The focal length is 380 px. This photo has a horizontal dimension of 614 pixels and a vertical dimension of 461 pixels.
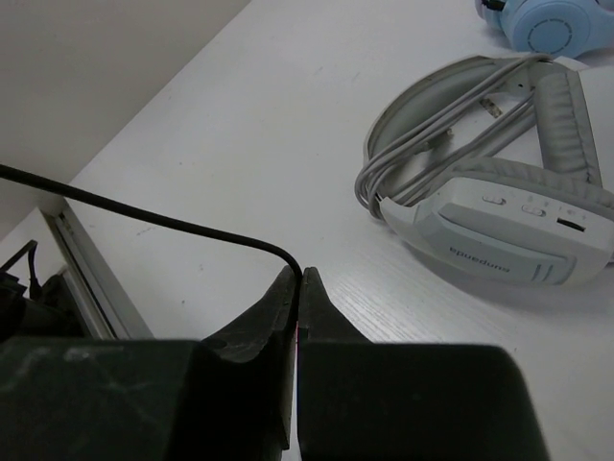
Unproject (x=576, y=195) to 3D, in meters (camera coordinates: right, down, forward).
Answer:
(0.141, -0.017, 0.202)

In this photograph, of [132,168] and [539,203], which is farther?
[132,168]

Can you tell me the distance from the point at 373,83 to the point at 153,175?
1.083ft

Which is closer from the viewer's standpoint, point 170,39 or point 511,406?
point 511,406

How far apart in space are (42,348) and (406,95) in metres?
0.370

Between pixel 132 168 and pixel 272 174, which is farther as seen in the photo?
pixel 132 168

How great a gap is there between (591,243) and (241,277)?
290 mm

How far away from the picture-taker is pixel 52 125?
22.76 inches

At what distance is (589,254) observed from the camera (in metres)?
0.198

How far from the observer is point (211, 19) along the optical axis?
2.204 feet

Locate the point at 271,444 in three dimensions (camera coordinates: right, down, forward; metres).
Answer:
(-0.009, 0.042, 0.073)

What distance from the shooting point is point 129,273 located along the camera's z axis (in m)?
0.454

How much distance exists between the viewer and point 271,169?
44.2 centimetres

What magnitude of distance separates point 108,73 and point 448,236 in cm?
60.6

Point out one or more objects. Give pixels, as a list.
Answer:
- thin black cable (144, 213)

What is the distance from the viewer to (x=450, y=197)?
226 millimetres

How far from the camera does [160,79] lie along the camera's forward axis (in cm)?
65.8

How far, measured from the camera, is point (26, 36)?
1.673ft
